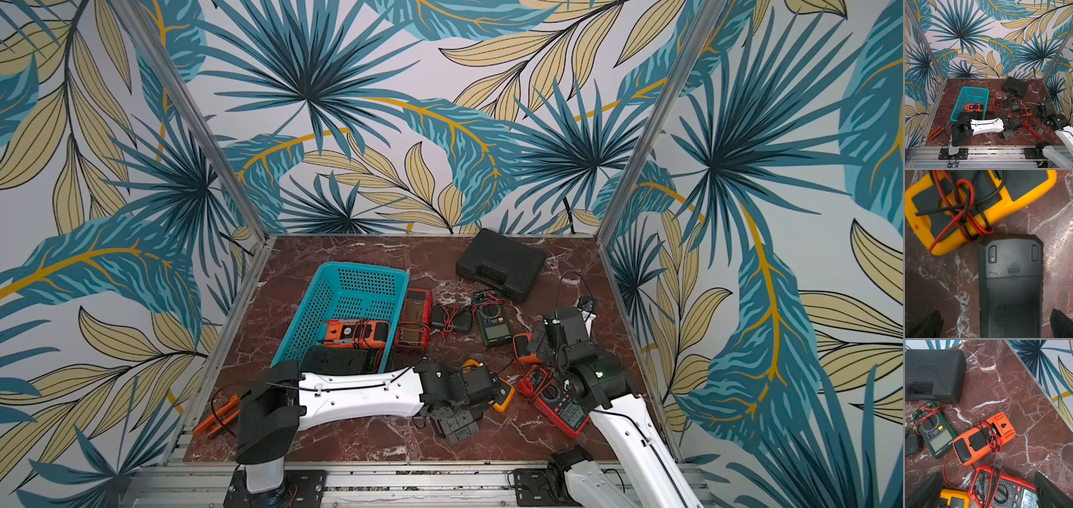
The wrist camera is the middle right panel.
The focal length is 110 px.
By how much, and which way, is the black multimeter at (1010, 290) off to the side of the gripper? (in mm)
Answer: 13 right
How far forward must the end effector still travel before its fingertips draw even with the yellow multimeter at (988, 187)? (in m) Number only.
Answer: 0.048
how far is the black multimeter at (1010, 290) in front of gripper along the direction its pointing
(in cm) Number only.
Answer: 1.9
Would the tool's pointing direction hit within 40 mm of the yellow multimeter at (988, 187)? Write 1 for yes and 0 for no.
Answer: 0
